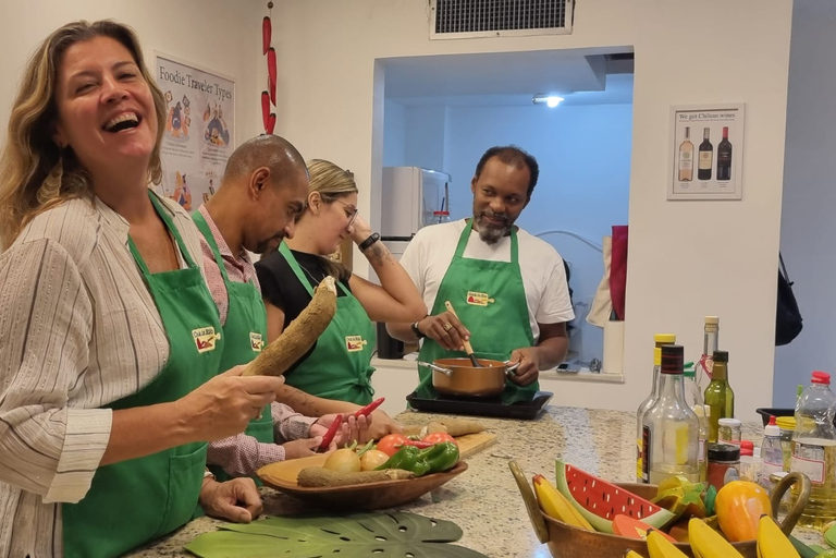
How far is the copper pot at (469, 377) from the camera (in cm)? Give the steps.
Opposite edges: (418, 363), (517, 367)
Actual size ≈ 28.5 cm
Size in the image = √((517 - 418)² + (367 - 363)²) = 99 px
Focal length ≈ 760 px
Distance = focal length × actual size / size in the image = 760 × 28.5 / 99 = 218.8 cm
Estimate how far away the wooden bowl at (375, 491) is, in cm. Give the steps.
Opposite edges: (257, 470), (452, 479)
Actual size ≈ 33.4 cm
Size in the image = √((452 - 257)² + (479 - 470)²) = 195 px
Distance = focal length × actual size / size in the image = 760 × 33.4 / 195 = 130.2 cm
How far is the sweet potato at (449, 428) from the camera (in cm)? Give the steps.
Opposite edges: (404, 426), (486, 429)
Actual size ≈ 19.7 cm
Size in the image = √((486 - 404)² + (429 - 426)²) = 82 px
Distance = focal length × actual size / size in the image = 760 × 19.7 / 82 = 182.6 cm
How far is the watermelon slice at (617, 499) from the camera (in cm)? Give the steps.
Opposite edges: (555, 461), (675, 518)
Actual size ≈ 19.6 cm
Size in the image = √((675 - 555)² + (518 - 461)²) = 133 px
Distance = focal length × actual size / size in the image = 760 × 19.6 / 133 = 112.0 cm
